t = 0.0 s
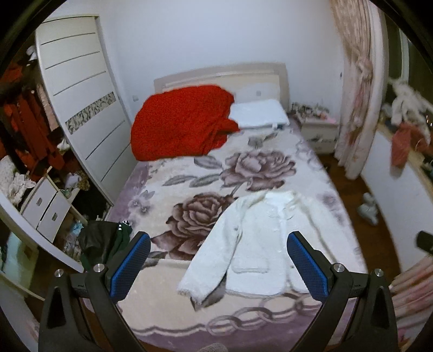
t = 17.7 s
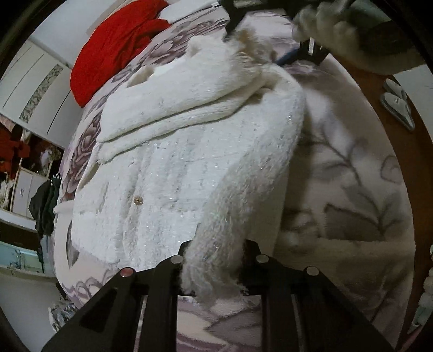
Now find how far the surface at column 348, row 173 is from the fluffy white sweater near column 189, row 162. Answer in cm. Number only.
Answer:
19.5
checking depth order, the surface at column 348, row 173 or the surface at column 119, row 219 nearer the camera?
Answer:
surface at column 348, row 173
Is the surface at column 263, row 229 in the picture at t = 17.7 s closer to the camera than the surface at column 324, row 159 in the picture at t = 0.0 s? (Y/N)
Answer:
Y
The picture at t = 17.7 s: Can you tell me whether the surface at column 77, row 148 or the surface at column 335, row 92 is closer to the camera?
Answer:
surface at column 335, row 92
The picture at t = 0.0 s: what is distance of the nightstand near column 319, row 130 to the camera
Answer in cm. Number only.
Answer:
144.1
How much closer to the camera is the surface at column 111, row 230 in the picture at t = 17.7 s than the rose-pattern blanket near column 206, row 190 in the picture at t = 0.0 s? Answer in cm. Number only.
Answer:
74.2
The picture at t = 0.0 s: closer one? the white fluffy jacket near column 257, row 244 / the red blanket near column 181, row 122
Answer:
white fluffy jacket
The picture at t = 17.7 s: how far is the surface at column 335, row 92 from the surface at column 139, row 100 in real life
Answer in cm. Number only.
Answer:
35.7
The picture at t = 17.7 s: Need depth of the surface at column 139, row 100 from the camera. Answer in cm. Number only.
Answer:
28.5
